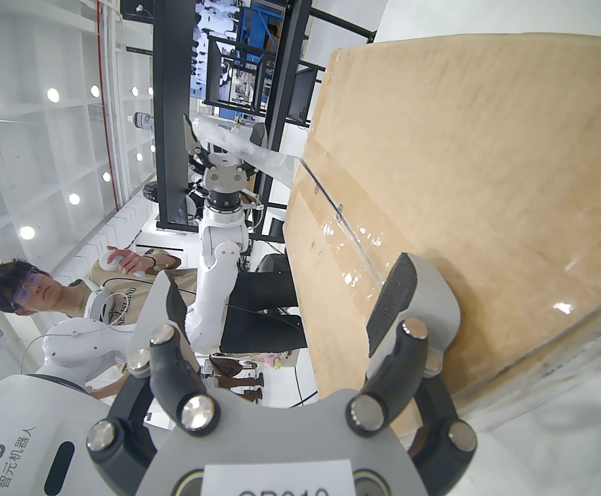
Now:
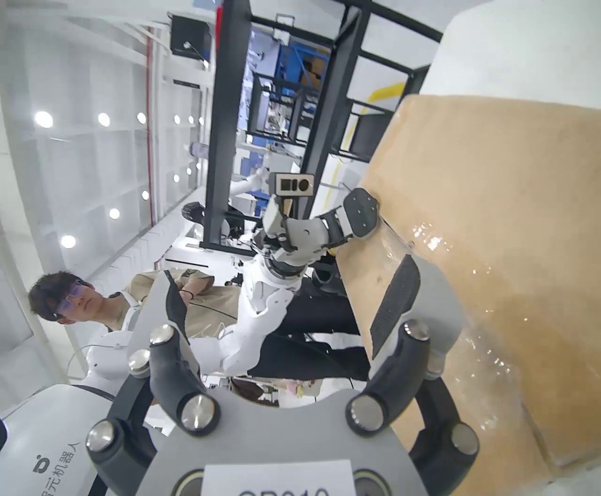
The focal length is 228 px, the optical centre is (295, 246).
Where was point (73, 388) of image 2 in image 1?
[29, 378]
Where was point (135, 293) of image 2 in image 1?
[97, 279]
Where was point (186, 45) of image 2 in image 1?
[138, 8]
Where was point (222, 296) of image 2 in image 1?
[188, 276]
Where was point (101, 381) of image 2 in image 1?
[59, 369]
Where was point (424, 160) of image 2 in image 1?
[346, 117]
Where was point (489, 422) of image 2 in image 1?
hidden
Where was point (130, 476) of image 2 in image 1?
on the gripper
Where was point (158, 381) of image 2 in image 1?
on the gripper
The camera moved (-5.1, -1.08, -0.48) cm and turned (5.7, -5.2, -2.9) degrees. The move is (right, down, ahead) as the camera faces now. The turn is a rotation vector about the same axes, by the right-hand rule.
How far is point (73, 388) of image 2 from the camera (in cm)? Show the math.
Same point in image 1: (29, 378)
Lens distortion: too large to triangulate
Depth by eye ≈ 35.8 cm
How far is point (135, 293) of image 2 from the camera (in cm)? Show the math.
Same point in image 1: (97, 279)
Lens distortion: too large to triangulate
Depth by eye ≈ 88.3 cm
